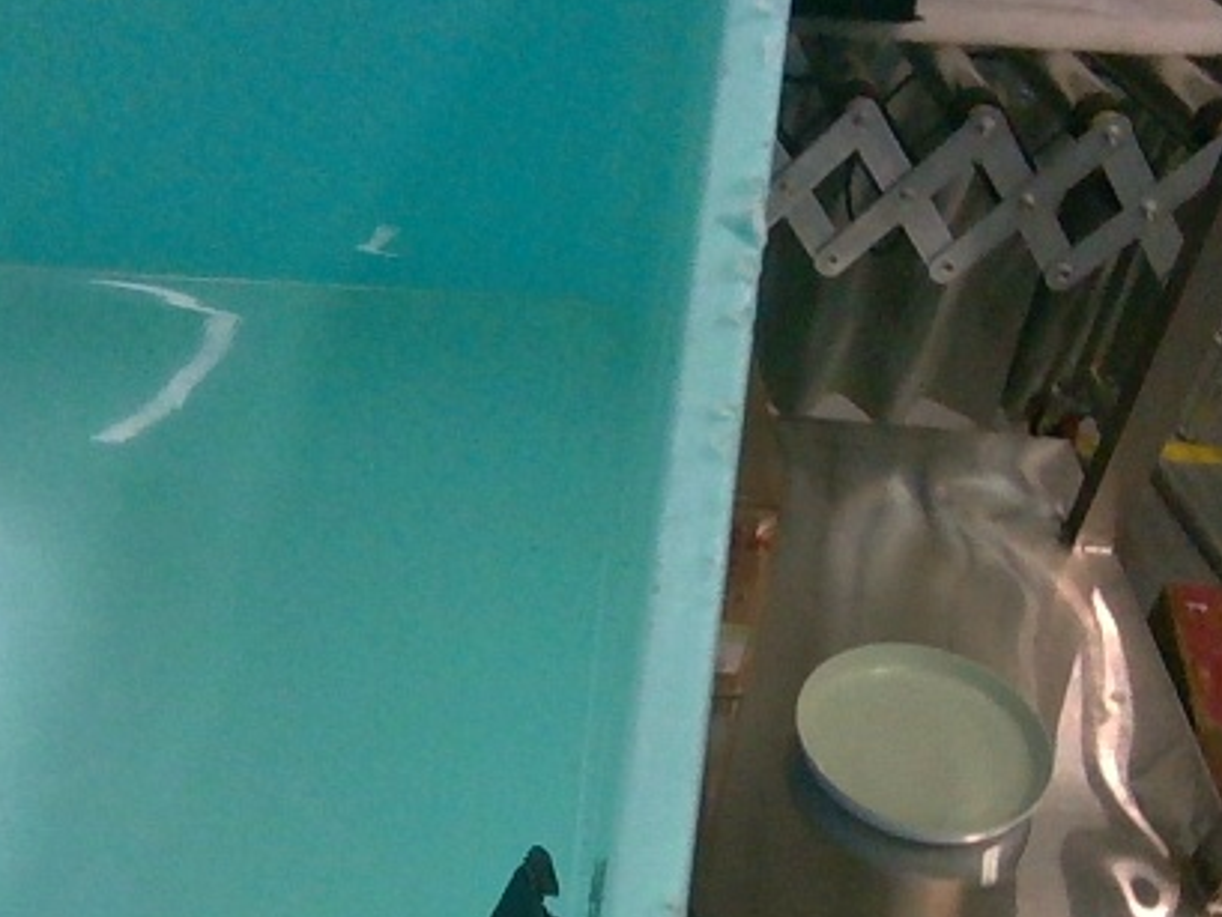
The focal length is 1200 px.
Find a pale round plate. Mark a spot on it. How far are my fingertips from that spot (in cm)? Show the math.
Where the fingertips would meet: at (588, 903), depth: about 10.1 cm
Pale round plate: at (924, 742), depth: about 92.3 cm
Forward = object depth - fingertip depth = 92.3 - 10.1 = 82.2 cm
Right of the fingertips: about 33.2 cm
Down from the fingertips: about 6.3 cm
Straight-line distance = sqrt(forward^2 + right^2 + down^2) = sqrt(82.2^2 + 33.2^2 + 6.3^2) = 88.9 cm
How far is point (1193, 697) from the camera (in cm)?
106.6
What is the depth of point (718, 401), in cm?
6.6
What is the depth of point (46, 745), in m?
0.168
